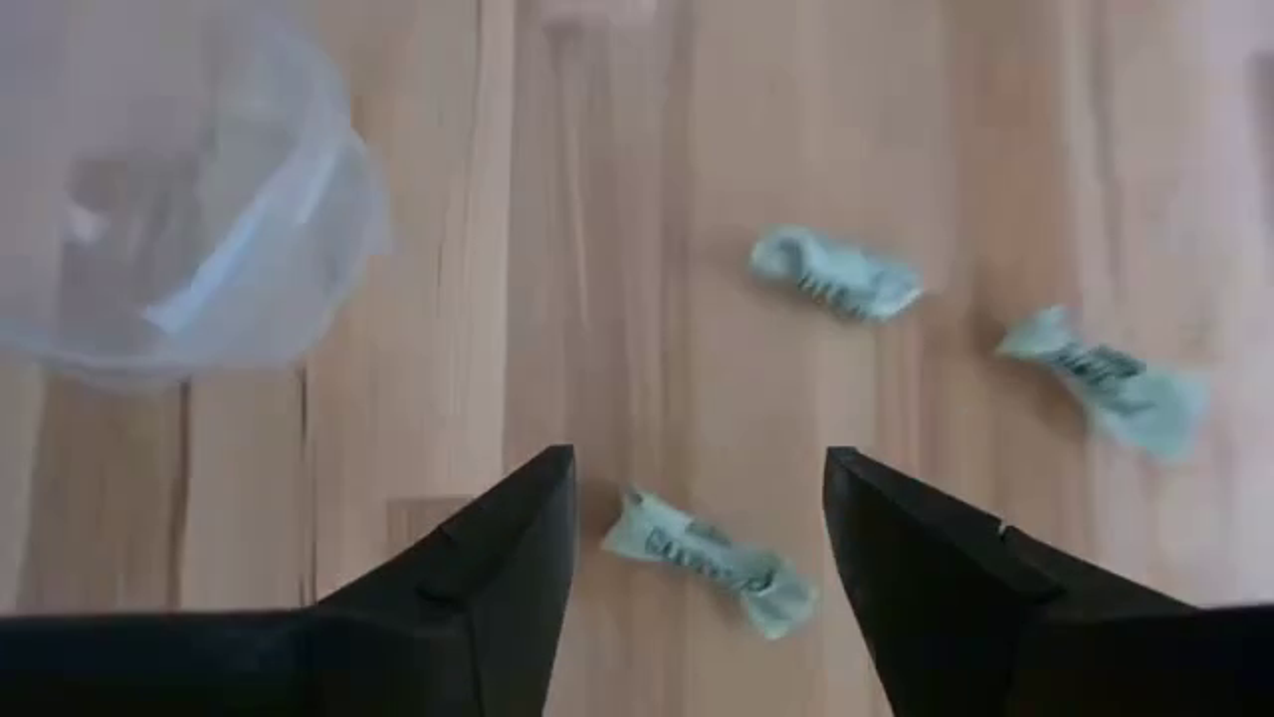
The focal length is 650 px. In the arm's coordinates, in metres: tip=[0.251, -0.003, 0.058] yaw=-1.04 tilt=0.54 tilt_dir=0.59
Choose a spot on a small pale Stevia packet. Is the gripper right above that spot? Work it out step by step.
Small pale Stevia packet: pixel (657, 534)
Spot straight below the gripper: (695, 473)
Error right in the image ≈ -0.010 m
Error up in the image ≈ -0.016 m
Image right, in the arm's axes = (cos(yaw), sin(yaw)) = (cos(-1.04), sin(-1.04)) = (0.506, -0.862)
Image up, in the arm's axes = (-sin(yaw), cos(yaw)) = (0.862, 0.506)
Move = error right · image right + error up · image up = -0.010 · (0.506, -0.862) + (-0.016) · (0.862, 0.506) = (-0.019, 0.001) m
New position = tip + move = (0.251, -0.003) + (-0.019, 0.001) = (0.232, -0.002) m
Length of the move = √((-0.019)² + 0.001²) = 0.019 m
Lined up (within 0.02 m)? 0.019 < 0.02, so yes
